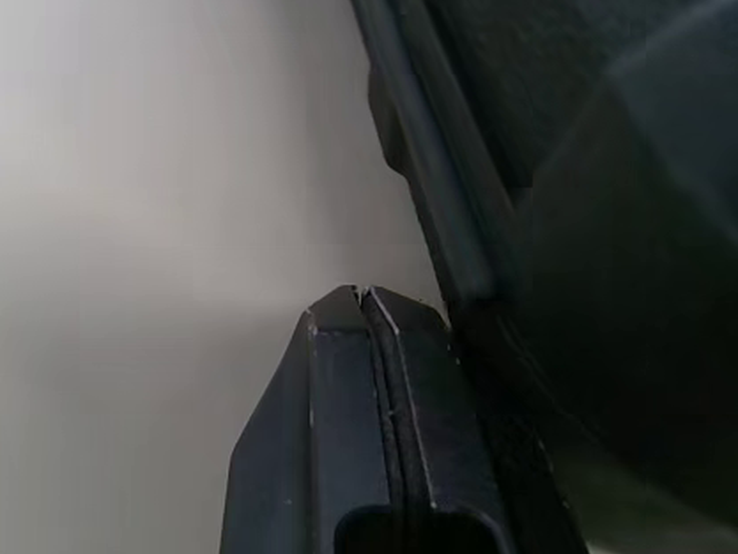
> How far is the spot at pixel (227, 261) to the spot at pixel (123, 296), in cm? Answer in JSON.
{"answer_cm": 1.6}
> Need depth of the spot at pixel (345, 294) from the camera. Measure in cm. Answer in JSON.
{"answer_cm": 8.1}
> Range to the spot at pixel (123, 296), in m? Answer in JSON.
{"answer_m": 0.095}
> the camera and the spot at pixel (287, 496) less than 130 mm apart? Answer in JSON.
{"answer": true}
